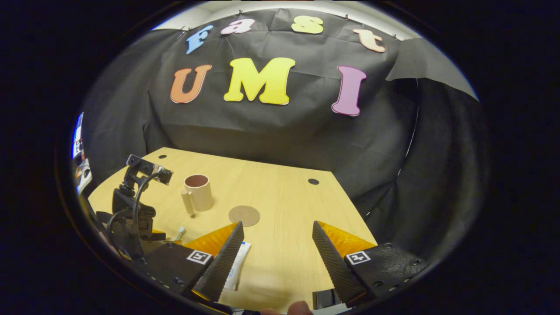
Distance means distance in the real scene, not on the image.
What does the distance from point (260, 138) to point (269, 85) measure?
314mm

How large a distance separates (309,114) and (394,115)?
0.50m

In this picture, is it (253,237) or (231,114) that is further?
(231,114)

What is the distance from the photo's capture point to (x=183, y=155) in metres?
0.67

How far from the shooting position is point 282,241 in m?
0.30

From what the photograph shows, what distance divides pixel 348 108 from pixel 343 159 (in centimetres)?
30.6

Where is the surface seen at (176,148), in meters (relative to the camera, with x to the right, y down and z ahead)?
(-0.663, -0.096, 0.709)

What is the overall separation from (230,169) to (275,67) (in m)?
0.62

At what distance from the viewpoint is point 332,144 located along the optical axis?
2.251ft

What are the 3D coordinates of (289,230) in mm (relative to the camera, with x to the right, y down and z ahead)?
(23, 215, 340)

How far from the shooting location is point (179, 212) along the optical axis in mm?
308

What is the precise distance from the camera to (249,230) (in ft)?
1.05

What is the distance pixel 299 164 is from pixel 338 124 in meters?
0.32

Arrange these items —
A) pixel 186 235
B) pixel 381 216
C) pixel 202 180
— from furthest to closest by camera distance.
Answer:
pixel 381 216
pixel 202 180
pixel 186 235

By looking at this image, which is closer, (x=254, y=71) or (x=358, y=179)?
(x=254, y=71)

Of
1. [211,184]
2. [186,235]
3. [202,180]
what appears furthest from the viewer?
[211,184]

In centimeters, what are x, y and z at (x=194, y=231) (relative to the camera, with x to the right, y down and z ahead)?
(-22.1, 20.5, 26.6)

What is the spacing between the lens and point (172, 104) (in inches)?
23.91

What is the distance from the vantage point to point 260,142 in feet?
2.35

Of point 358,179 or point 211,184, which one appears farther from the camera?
point 358,179

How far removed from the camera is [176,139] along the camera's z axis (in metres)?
0.69

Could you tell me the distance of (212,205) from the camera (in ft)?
1.24
